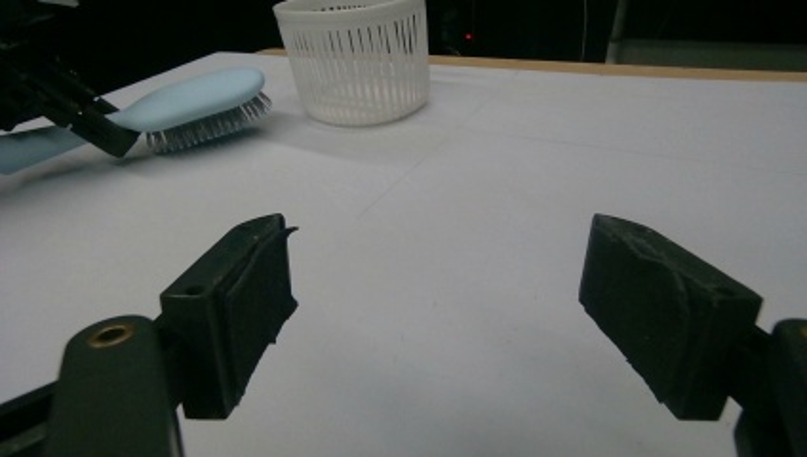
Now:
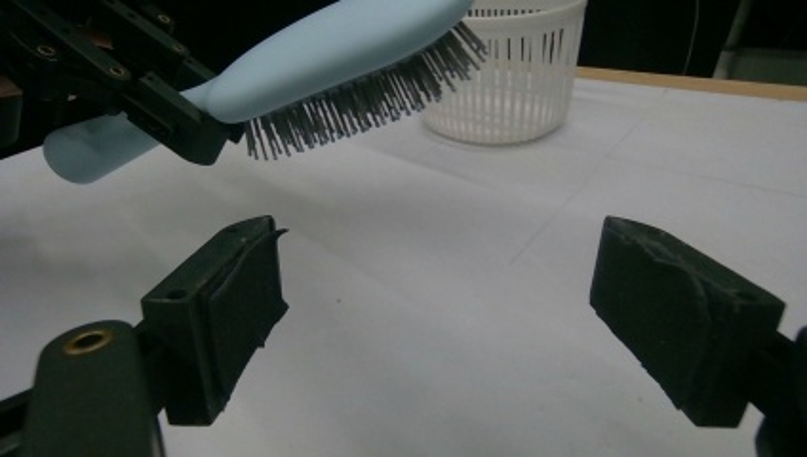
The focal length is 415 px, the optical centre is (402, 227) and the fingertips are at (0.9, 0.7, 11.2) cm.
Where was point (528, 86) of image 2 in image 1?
[391, 73]
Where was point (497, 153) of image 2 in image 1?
[366, 132]
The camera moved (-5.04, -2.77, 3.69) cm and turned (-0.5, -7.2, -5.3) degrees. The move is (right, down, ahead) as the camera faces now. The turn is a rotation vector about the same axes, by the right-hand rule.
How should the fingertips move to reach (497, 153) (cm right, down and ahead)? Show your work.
In image 1: (366, 132)
Lens distortion: small
Without the rotation = (366, 132) rotated by (0.5, 7.2, 5.3) degrees = (427, 128)
Parallax in x = 427 − 497 = -70 px
Pixels from centre = 427 − 402 = 25 px
Depth = (focal length × move right − pixels from centre × move ahead) ÷ parallax = (415 × (-5.04) − 25 × 3.69) ÷ (-70) = (-2091.6 − 92.25) ÷ (-70) = -2183.85 ÷ (-70) = 31.2 cm
Right of the camera = (x − centre x) × depth ÷ focal length = (497 − 402) × 31.2 ÷ 415 = 7.1 cm
Down from the camera = (y − centre y) × depth ÷ focal length = (153 − 227) × 31.2 ÷ 415 = -5.6 cm
Offset = (right, down, depth) − fingertips = (7.1, -5.6, 31.2) − (0.9, 0.7, 11.2) = (6.2, -6.3, 20.0) cm
Would closing now pinch that exact spot? no
